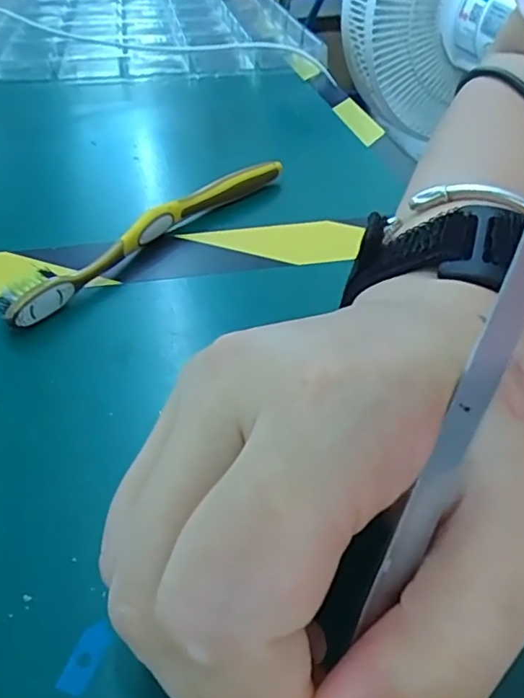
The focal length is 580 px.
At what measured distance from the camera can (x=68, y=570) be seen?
5.89 inches

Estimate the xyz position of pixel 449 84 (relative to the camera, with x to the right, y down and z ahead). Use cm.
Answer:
(22.2, -31.4, 70.0)

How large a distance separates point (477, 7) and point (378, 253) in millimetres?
564

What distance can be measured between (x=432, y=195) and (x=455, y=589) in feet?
0.436

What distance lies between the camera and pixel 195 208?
0.973ft

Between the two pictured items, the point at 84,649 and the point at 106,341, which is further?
the point at 106,341

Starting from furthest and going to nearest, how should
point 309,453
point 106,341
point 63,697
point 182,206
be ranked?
point 182,206, point 106,341, point 63,697, point 309,453

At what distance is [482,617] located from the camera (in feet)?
0.304

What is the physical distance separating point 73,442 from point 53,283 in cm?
7.7

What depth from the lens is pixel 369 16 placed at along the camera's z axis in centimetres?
63.4

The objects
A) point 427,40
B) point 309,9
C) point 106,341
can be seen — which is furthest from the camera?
point 309,9

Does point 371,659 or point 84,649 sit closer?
point 371,659

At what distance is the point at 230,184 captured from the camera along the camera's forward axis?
308mm

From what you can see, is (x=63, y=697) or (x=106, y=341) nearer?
(x=63, y=697)

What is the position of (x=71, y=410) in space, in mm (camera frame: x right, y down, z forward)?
(-65, 21, 197)

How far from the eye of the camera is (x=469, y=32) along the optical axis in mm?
623

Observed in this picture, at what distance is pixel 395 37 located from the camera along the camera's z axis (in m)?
0.649

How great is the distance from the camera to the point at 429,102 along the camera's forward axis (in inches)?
27.65

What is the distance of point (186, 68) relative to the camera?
1.670ft

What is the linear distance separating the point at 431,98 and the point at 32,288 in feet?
2.035

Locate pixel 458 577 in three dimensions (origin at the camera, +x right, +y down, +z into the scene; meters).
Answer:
(0.033, 0.039, 0.097)
